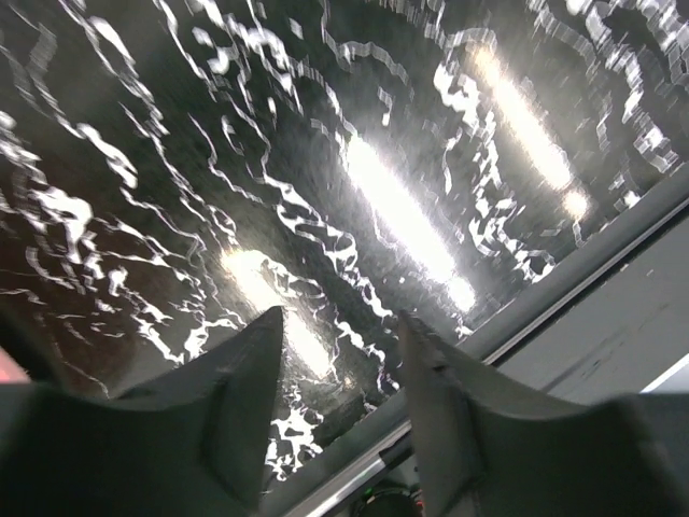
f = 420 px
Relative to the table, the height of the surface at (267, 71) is 0.0 in.
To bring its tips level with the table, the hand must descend 7.9 in.
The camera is 13.5 in above the table.
